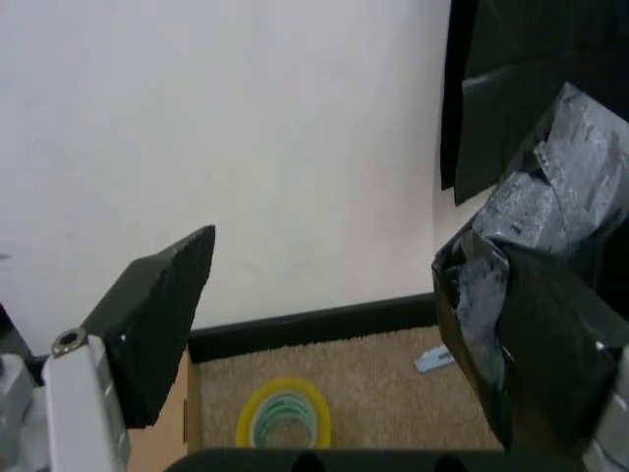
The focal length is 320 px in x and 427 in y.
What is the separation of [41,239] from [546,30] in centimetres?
63.5

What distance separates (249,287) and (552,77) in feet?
1.437

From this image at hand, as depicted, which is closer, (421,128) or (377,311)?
(421,128)

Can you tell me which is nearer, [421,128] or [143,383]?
[143,383]

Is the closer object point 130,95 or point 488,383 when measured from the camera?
point 488,383

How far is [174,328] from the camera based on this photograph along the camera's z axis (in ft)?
0.307

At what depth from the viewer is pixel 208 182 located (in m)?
0.405

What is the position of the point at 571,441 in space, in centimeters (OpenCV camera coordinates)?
(6.3, 3.7, 7.8)

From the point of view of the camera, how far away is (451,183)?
0.409 meters

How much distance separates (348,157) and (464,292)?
31.7 cm

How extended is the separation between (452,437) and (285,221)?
0.316 m

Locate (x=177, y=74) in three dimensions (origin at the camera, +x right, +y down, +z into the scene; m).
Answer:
(-0.153, -0.137, 0.349)

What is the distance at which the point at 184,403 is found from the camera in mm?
415

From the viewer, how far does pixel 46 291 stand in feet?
1.455

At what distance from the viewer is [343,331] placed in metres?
0.531

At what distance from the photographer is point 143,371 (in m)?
0.078

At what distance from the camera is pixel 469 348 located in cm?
11.0

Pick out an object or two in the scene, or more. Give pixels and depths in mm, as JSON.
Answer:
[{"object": "bag", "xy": [531, 324], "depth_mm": 89}]
